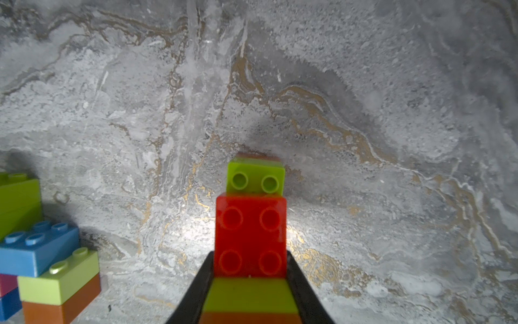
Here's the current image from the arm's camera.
1. How far are the tips of the gripper jaws from the orange brick at (38, 313)? [cm]
16.7
2. Where is the lime green brick at (49, 289) left-right relative to the gripper fingers, and how far? [cm] Use signs: + is right.
-14.3
3. find the forward offset of the lime green brick at (49, 289) from the fingertips along the approach axis
[cm]
1.2
